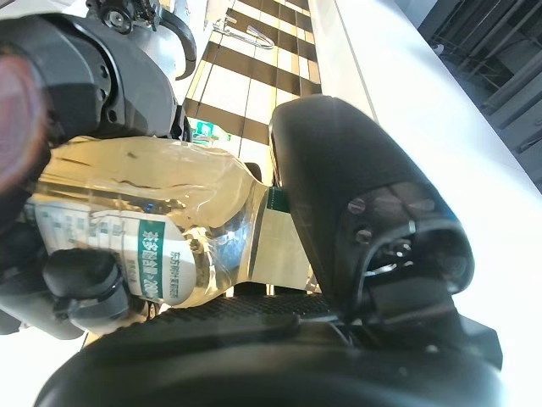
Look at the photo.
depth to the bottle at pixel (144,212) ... 7.3 cm
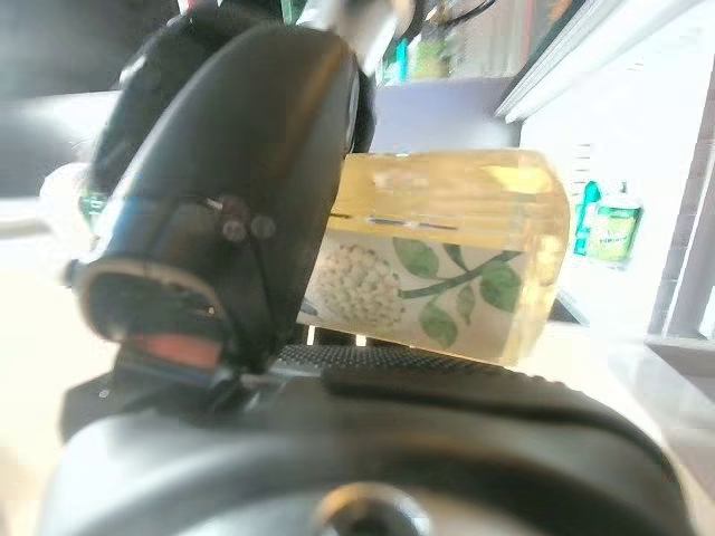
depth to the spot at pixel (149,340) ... 5.8 cm
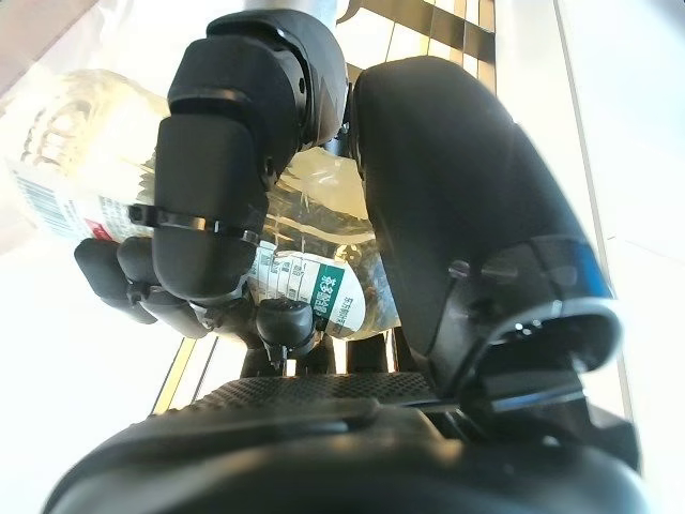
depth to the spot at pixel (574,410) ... 4.6 cm
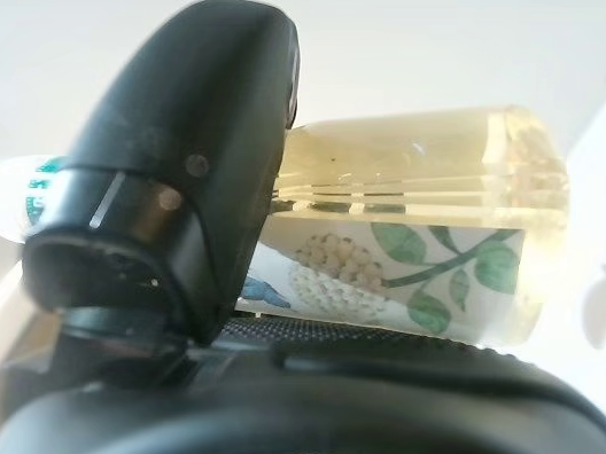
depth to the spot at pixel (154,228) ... 5.2 cm
